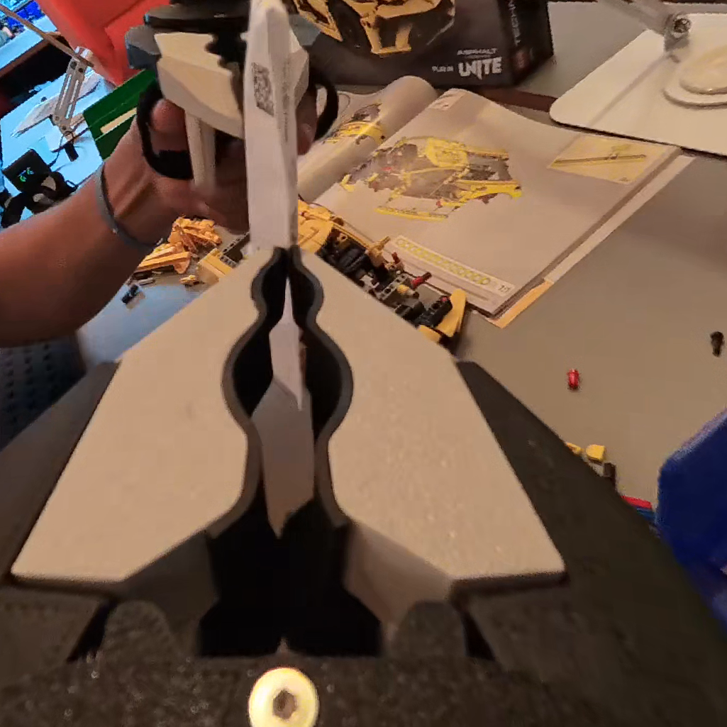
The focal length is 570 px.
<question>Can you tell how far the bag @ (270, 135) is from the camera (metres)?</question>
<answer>0.131 metres</answer>
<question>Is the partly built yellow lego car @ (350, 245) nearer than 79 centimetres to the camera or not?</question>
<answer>yes</answer>
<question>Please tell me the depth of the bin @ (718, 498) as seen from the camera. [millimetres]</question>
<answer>221 millimetres</answer>
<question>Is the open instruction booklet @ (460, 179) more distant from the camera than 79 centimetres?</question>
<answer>no</answer>
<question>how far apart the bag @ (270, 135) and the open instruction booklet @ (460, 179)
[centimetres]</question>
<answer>40.6 centimetres</answer>
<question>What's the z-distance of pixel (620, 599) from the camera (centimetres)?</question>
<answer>6.8 centimetres</answer>
